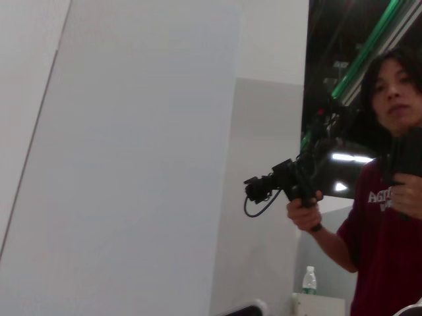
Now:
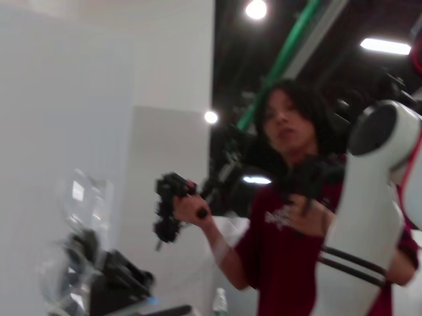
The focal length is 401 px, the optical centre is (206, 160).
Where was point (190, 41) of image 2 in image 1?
[286, 10]
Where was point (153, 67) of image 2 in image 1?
[246, 38]
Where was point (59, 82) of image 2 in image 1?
[169, 57]
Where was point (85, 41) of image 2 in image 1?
[192, 15]
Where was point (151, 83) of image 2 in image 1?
[245, 56]
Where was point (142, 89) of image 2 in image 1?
[235, 62]
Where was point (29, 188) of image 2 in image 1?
[143, 159]
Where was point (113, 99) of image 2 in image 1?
[218, 72]
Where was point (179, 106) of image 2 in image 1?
[272, 78]
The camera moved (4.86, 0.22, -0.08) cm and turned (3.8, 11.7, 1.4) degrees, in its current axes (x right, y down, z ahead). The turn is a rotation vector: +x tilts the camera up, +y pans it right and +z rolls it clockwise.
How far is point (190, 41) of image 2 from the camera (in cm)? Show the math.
Same point in image 1: (286, 10)
Lens distortion: small
Without the rotation = (286, 10) rotated by (-3.8, -11.7, -1.4) degrees = (199, 41)
Disparity in x = 199 - 190 = 9 px, too small to triangulate
Depth by eye ≈ 247.3 cm
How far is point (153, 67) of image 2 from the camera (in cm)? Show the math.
Same point in image 1: (246, 38)
Lens distortion: small
Without the rotation = (246, 38) rotated by (-3.8, -11.7, -1.4) degrees = (161, 67)
Disparity in x = 161 - 153 = 8 px, too small to triangulate
Depth by eye ≈ 230.2 cm
